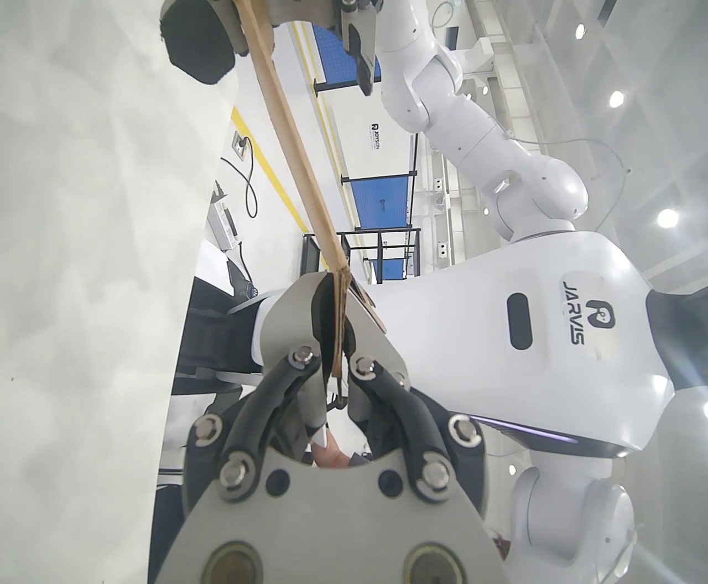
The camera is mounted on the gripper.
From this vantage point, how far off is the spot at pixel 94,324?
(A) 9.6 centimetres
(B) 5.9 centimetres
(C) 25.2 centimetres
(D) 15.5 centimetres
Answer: (C)
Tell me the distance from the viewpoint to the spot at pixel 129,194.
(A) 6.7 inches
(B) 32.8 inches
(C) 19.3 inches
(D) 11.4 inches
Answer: (D)
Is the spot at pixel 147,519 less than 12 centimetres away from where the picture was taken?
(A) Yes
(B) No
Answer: (B)
